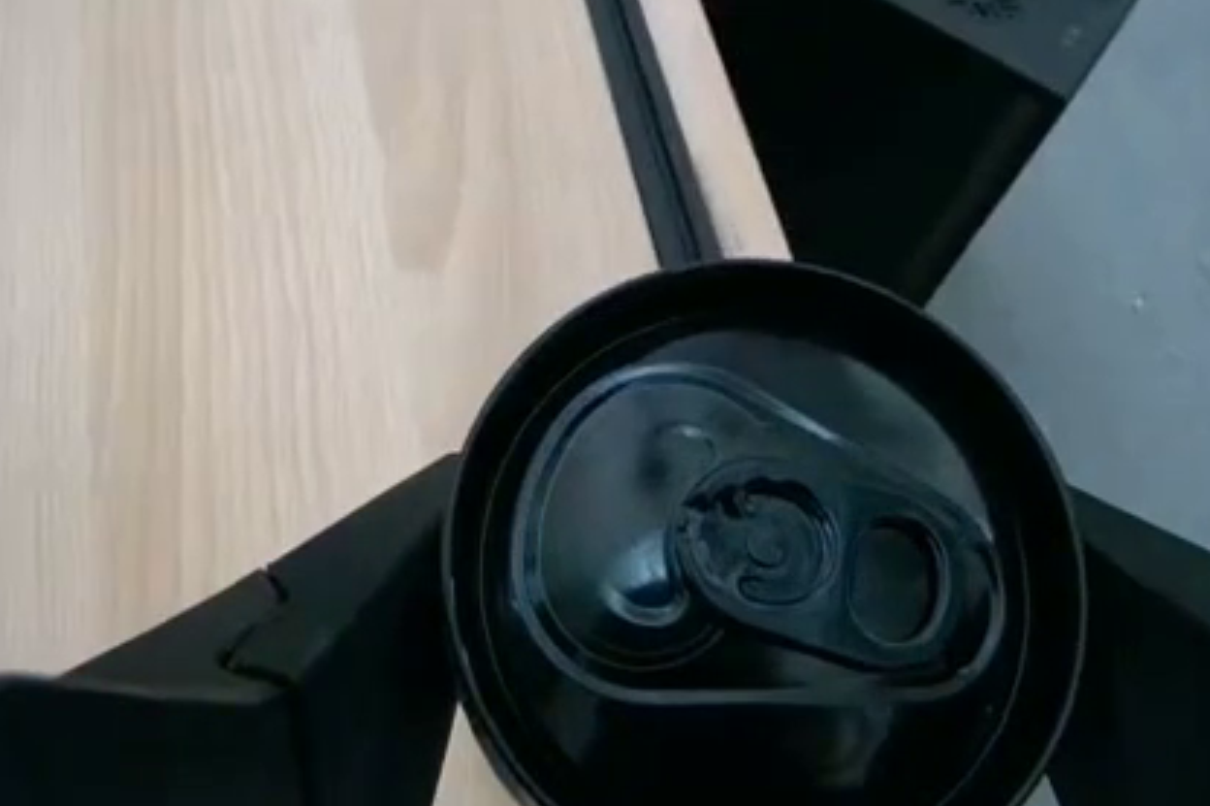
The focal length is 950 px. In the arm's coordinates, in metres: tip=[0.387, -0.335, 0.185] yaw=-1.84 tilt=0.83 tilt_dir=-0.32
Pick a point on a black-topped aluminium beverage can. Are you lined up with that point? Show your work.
Black-topped aluminium beverage can: pixel (763, 533)
Going straight down, the gripper lands at: (733, 496)
Offset right in the image ≈ -0.003 m
Offset up in the image ≈ -0.013 m
Image right, in the arm's axes = (cos(yaw), sin(yaw)) = (cos(-1.84), sin(-1.84)) = (-0.266, -0.964)
Image up, in the arm's axes = (-sin(yaw), cos(yaw)) = (0.964, -0.266)
Move = offset right * image right + offset up * image up = -0.003 * (-0.266, -0.964) + (-0.013) * (0.964, -0.266) = (-0.012, 0.006) m
Target = tip + move = (0.387, -0.335) + (-0.012, 0.006) = (0.375, -0.329) m
Length of the move = sqrt((-0.012)^2 + 0.006^2) = 0.013 m
Lined up (within 0.02 m)? 0.013 < 0.02, so yes
